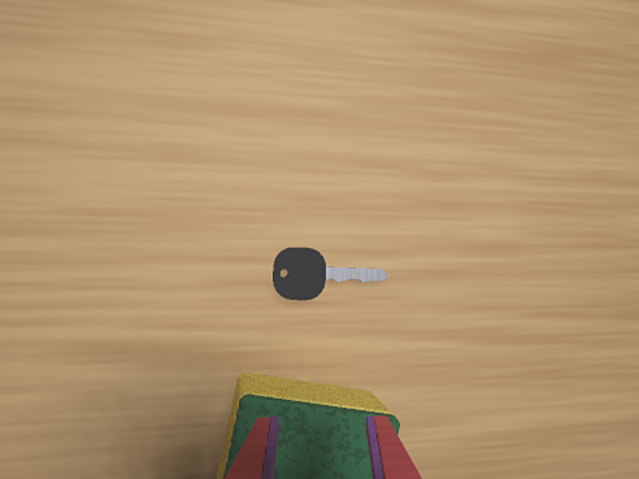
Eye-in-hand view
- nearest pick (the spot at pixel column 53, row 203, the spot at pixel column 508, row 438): the spot at pixel column 53, row 203
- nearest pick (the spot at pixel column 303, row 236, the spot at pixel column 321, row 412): the spot at pixel column 321, row 412
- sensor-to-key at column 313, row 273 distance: 0.227 m
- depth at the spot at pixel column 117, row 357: 0.213 m
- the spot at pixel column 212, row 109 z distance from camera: 0.220 m
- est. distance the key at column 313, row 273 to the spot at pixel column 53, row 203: 0.120 m
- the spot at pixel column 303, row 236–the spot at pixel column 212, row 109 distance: 0.074 m
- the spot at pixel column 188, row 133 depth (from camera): 0.218 m
